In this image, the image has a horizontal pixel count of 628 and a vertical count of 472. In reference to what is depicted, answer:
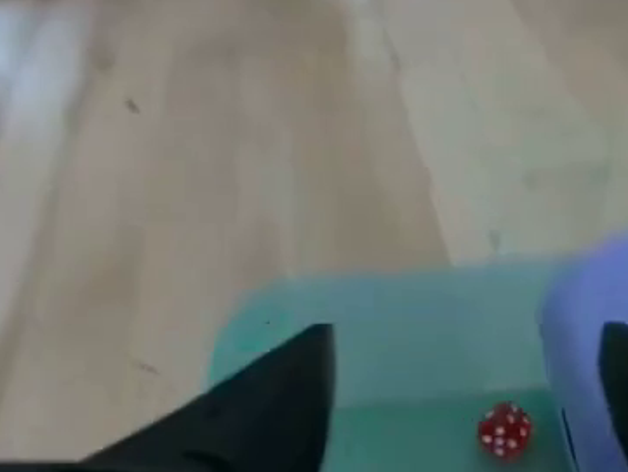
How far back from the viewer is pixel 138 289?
0.840 feet

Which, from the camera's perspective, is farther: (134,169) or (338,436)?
(134,169)

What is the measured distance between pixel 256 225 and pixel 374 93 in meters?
0.106

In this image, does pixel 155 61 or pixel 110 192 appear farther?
pixel 155 61

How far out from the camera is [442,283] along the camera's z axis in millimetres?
227

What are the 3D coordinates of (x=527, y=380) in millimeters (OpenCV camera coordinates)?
(77, 52, 193)

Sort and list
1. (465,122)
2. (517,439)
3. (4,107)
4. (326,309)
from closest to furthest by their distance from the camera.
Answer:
(517,439)
(326,309)
(465,122)
(4,107)

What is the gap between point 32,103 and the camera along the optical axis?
360 millimetres

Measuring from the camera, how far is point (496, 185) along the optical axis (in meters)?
0.255

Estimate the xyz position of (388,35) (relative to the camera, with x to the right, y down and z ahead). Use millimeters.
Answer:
(47, -123, 347)

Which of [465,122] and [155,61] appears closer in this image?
[465,122]

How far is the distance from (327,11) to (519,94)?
0.483 ft

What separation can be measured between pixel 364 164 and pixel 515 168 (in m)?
0.074

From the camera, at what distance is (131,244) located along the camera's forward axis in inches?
10.80

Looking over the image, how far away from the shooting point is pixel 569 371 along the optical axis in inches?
4.67

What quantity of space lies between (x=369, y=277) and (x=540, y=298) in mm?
70

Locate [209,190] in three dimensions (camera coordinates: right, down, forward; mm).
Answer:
(-49, -22, 288)

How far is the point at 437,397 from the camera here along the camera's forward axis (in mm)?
196

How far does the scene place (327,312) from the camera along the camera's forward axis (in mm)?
229

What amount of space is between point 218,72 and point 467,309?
217 mm

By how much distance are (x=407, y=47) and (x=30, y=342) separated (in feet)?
0.809

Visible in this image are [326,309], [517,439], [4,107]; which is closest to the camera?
[517,439]

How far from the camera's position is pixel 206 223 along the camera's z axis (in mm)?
274
